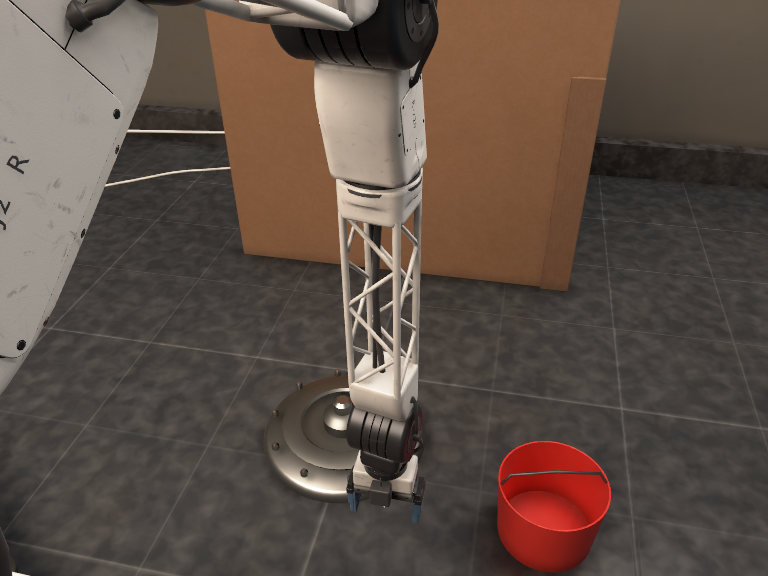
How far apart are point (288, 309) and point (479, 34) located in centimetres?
87.8

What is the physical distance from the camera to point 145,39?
28.8 centimetres

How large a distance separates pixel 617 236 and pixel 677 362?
0.609 meters

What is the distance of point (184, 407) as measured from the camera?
5.159 feet

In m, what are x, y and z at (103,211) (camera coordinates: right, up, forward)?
(-0.991, 0.270, 2.354)

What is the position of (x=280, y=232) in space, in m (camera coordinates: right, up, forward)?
(-0.315, 0.169, 2.027)

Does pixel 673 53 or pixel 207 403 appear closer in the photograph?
pixel 207 403

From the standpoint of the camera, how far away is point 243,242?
6.825 ft

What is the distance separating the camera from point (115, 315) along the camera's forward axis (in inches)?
73.41

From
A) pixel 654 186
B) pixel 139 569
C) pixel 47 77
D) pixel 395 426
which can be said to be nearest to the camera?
pixel 47 77

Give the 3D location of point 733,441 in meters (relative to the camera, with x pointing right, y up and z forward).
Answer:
(0.769, -0.338, 1.466)

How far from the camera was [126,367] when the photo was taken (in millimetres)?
1689

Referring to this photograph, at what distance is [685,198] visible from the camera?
2.374 m

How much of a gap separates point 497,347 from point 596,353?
0.824 ft

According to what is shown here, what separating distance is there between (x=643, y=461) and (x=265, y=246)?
4.043ft

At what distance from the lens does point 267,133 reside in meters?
1.842

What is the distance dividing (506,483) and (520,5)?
3.444 ft

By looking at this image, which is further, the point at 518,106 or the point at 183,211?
the point at 183,211

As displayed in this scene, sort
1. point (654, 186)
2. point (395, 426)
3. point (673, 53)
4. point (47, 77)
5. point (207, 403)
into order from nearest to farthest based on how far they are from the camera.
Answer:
point (47, 77), point (395, 426), point (207, 403), point (673, 53), point (654, 186)

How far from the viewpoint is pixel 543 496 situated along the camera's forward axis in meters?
1.351

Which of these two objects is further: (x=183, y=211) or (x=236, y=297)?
(x=183, y=211)

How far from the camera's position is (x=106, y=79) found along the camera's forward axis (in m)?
0.272

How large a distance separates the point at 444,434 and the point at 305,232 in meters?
0.805
